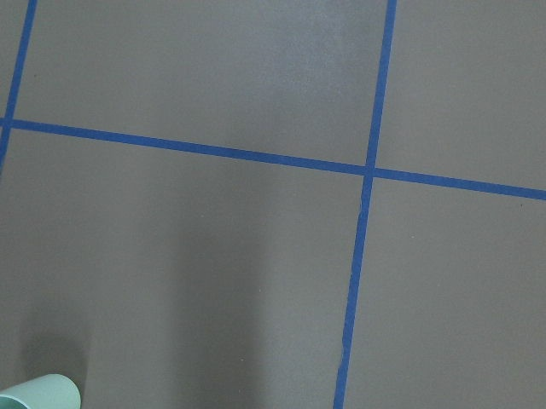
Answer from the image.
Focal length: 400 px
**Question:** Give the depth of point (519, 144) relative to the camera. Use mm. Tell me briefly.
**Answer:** Depth: 418 millimetres.

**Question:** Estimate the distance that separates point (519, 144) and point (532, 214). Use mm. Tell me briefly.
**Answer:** Somewhere around 75 millimetres.

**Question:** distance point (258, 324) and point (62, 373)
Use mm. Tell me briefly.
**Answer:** 216 millimetres

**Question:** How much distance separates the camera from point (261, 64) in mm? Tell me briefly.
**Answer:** 434 millimetres.

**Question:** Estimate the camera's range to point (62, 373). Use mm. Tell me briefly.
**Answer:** 419 millimetres or so.

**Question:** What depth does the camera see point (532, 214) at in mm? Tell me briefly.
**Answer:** Somewhere near 412 millimetres.

